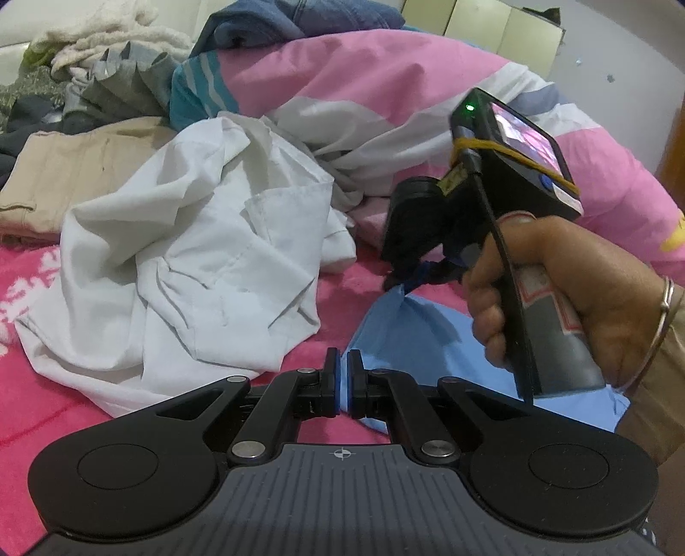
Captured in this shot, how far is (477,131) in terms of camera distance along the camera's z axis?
0.16 meters

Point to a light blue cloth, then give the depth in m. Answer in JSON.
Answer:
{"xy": [427, 338], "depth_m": 0.267}

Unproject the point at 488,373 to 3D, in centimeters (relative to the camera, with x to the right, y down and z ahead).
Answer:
(12.7, 8.1, 25.5)

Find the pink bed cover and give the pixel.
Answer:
(38, 411)

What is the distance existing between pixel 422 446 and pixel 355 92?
0.31m

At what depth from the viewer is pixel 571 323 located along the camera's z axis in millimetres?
122

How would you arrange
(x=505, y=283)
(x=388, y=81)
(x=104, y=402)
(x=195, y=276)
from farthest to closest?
(x=388, y=81) > (x=195, y=276) > (x=505, y=283) > (x=104, y=402)

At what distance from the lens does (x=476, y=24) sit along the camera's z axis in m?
1.43

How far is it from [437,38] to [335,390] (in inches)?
14.31

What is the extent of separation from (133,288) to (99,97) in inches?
12.45

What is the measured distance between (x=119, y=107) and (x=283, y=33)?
0.776 feet

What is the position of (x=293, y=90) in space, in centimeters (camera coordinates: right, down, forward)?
(-5.3, -19.9, 29.2)

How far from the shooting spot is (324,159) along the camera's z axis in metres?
0.34

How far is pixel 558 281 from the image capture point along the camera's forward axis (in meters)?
0.13

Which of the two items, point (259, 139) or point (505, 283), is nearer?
point (505, 283)

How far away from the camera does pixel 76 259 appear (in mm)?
144

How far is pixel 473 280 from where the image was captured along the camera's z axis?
0.17m

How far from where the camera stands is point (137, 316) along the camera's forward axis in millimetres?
158

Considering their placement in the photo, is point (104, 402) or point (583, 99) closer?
point (104, 402)

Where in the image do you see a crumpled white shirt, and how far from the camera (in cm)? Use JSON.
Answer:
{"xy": [184, 265], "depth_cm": 18.8}
